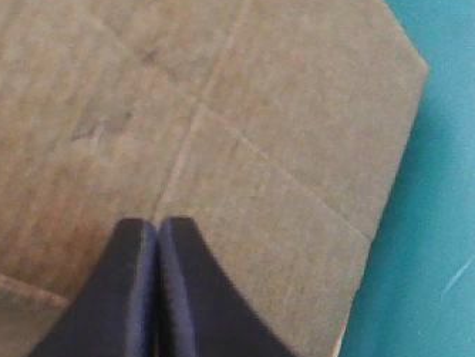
Sideways, where's the box at [46, 60] compared to the fingertips (meters)?
Left by 0.017 m.
In the wrist-mounted camera's frame, is an up or a down shift needed to point at the box at [46, 60]?
Up.
